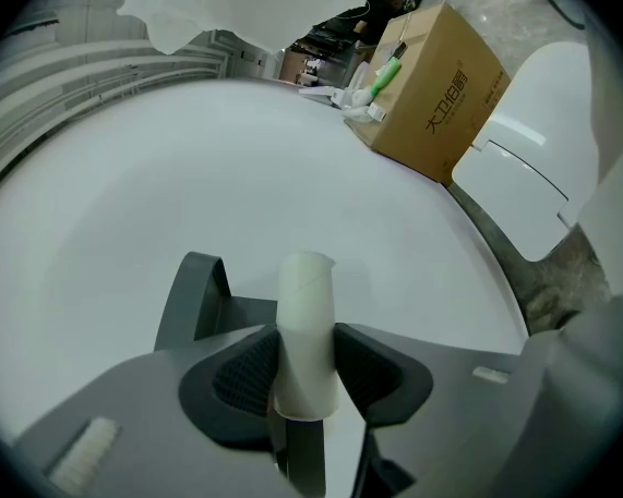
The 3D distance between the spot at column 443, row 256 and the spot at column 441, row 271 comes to 6 centimeters.
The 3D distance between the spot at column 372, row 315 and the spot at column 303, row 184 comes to 27 centimeters.
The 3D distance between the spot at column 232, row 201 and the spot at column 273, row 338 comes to 23 centimeters.
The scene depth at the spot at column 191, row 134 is 36 centimeters.
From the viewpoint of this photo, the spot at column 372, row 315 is 20 centimeters away.
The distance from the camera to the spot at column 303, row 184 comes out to 33 centimeters.
